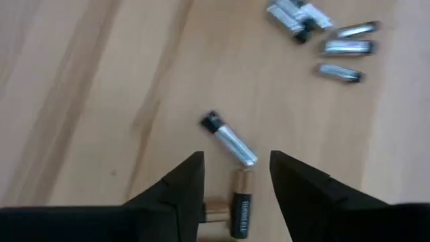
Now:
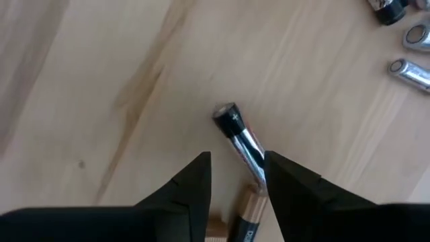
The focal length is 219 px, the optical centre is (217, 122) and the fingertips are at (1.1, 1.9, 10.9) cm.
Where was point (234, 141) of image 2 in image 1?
[216, 135]
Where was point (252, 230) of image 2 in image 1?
[246, 200]
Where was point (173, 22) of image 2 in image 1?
[163, 66]
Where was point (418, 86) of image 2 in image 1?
[339, 78]
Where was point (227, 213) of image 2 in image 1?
[226, 196]
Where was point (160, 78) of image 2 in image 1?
[161, 103]
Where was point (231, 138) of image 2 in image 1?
[214, 134]
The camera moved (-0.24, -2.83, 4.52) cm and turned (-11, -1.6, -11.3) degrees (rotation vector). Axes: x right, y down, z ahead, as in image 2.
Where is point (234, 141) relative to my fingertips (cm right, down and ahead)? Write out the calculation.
In image 1: (216, 135)
Lens distortion: small
Without the rotation = (216, 135) rotated by (11, 1.6, 11.3) degrees = (224, 93)
Shift in y = 93 - 141 = -48 px
Pixels from centre = 93 - 122 = -29 px
Depth = (focal length · move down - pixels from centre · move ahead) / shift = (219 · (-2.83) - (-29) · 4.52) / (-48) = (-619.77 - (-131.08)) / (-48) = -488.69 / (-48) = 10.2 cm
Right of the camera = (x - centre x) · depth / focal length = (234 - 217) · 10.2 / 219 = 0.8 cm
Down from the camera = (y - centre y) · depth / focal length = (141 - 122) · 10.2 / 219 = 0.9 cm
Offset = (right, down, depth) - fingertips = (0.8, 0.9, 10.2) - (1.1, 1.9, 10.9) = (-0.3, -1.0, -0.7) cm
Between the fingers? maybe
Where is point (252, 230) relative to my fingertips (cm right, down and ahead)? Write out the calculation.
In image 1: (246, 200)
Lens distortion: small
Without the rotation = (246, 200) rotated by (11, 1.6, 11.3) degrees = (240, 160)
Shift in y = 160 - 230 = -70 px
Pixels from centre = 160 - 122 = 38 px
Depth = (focal length · move down - pixels from centre · move ahead) / shift = (219 · (-2.83) - 38 · 4.52) / (-70) = (-619.77 - 171.76) / (-70) = -791.53 / (-70) = 11.3 cm
Right of the camera = (x - centre x) · depth / focal length = (252 - 217) · 11.3 / 219 = 1.8 cm
Down from the camera = (y - centre y) · depth / focal length = (230 - 122) · 11.3 / 219 = 5.6 cm
Offset = (right, down, depth) - fingertips = (1.8, 5.6, 11.3) - (1.1, 1.9, 10.9) = (0.7, 3.7, 0.4) cm
Between the fingers? no
